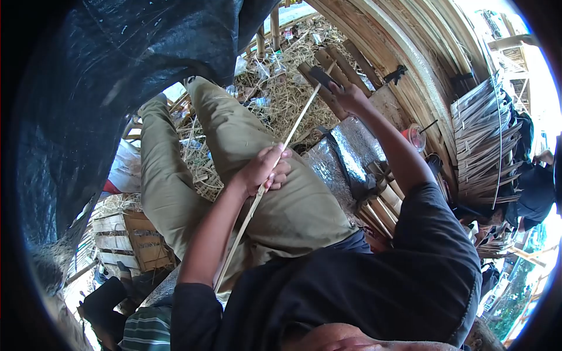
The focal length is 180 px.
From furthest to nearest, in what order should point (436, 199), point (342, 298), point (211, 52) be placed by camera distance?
1. point (211, 52)
2. point (436, 199)
3. point (342, 298)

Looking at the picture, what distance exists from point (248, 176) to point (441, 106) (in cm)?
65.3

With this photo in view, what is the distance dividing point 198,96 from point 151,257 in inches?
37.50

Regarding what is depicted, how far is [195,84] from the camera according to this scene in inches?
19.71

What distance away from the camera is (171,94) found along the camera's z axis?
1.031m

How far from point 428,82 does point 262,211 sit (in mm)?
641

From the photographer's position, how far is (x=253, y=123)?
1.622 ft

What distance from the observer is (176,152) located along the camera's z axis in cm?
51.0

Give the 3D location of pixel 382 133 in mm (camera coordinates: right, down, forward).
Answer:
(212, -95, 381)

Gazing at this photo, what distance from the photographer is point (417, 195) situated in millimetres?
317

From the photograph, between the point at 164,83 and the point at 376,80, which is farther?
the point at 376,80

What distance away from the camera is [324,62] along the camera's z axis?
52.2 cm

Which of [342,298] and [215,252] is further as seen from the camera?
[215,252]

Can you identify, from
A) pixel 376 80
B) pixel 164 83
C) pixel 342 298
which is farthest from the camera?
pixel 376 80

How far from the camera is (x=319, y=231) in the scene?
0.375 meters

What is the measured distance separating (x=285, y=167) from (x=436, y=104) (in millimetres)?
580

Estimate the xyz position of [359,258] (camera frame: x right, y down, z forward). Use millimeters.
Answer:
(113, 145, 268)

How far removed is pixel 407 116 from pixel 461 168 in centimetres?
31.9

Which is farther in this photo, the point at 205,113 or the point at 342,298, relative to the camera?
the point at 205,113

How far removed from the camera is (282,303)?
22.0cm

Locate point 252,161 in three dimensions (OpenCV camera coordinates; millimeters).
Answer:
(-82, -25, 362)

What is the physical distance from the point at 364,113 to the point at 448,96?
392mm

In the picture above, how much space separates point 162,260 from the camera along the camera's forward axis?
2.744ft
